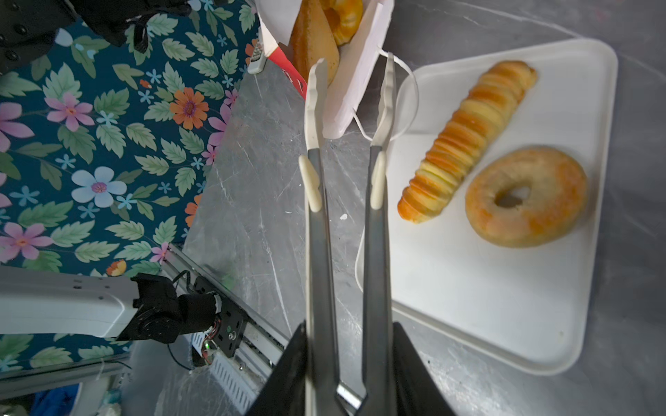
Question: Which way in the onboard image, up or down, gets the tool pointing at the brown wedge located at (313, 39)? Tell me briefly.
Answer: Looks like up.

Question: The long ridged loaf located at (468, 144): how do the jaws need to move on all three axes to get there? A rough figure will do. Tell me briefly.
Answer: About 13 cm right, 2 cm up and 19 cm forward.

Question: How far left/right must the TCP travel to sit in line with the white tray located at (486, 306)? A rough figure will do. Tell me briefly.
Answer: 14 cm right, more or less.

Question: In this wrist-cam shot, is the brown wedge located at (313, 39) on the left or the right side of the fingers? Tell me briefly.
Answer: For the brown wedge located at (313, 39), it's left.

Question: Checking: how far is the brown wedge located at (313, 39) from my camera right now? A rough figure will do. Tell me briefly.
Answer: About 37 cm.

